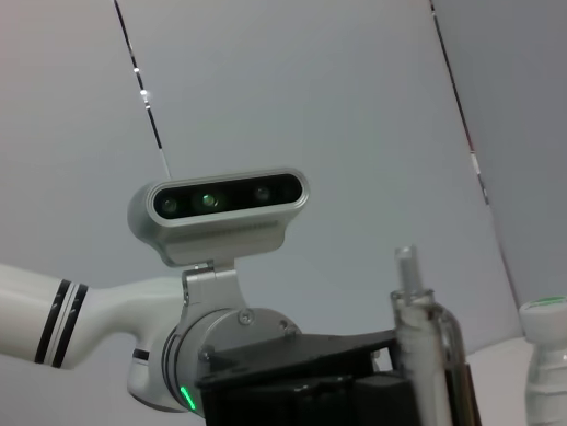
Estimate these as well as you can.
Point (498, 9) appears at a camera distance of 76.7cm.
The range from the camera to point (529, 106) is 76.8cm.
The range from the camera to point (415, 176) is 90.2cm.
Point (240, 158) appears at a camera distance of 85.7cm.
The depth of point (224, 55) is 85.4cm.
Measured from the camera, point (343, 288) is 88.3cm away.
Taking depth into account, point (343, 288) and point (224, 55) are 34.3cm apart.
